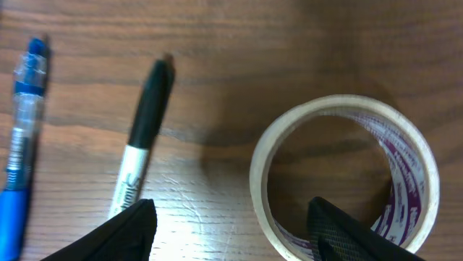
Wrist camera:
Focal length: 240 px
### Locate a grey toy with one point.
grey toy not found

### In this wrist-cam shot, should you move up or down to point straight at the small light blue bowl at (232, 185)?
not in view

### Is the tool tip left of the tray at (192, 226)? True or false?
no tray visible

